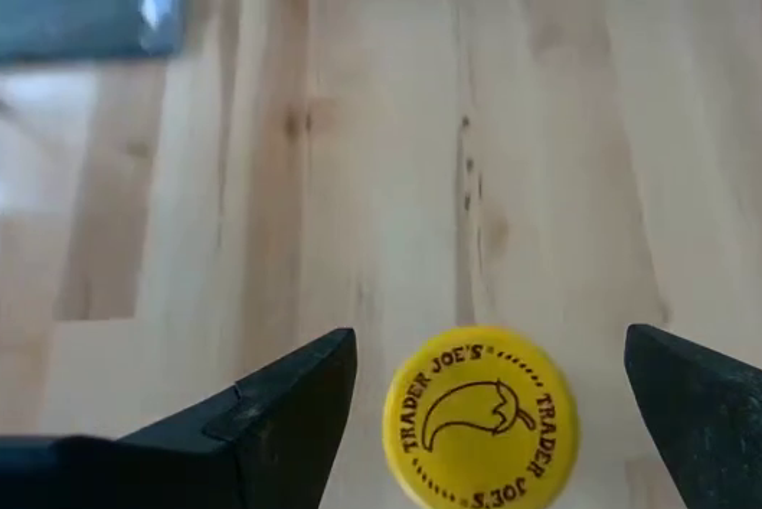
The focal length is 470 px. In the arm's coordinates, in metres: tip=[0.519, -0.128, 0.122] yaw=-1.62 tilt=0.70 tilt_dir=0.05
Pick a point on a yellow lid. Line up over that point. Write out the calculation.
Yellow lid: pixel (478, 423)
Spot straight below the gripper: (485, 351)
Offset right in the picture ≈ -0.002 m
Offset up in the picture ≈ -0.017 m
Picture right, in the arm's axes = (cos(yaw), sin(yaw)) = (cos(-1.62), sin(-1.62)) = (-0.049, -0.999)
Picture up, in the arm's axes = (-sin(yaw), cos(yaw)) = (0.999, -0.049)
Move = offset right × picture right + offset up × picture up = -0.002 × (-0.049, -0.999) + (-0.017) × (0.999, -0.049) = (-0.017, 0.003) m
Goal = tip + move = (0.519, -0.128) + (-0.017, 0.003) = (0.502, -0.125) m
Distance to move = √((-0.017)² + 0.003²) = 0.017 m
Lined up before the move (within 0.02 m)? 0.017 < 0.02, so yes
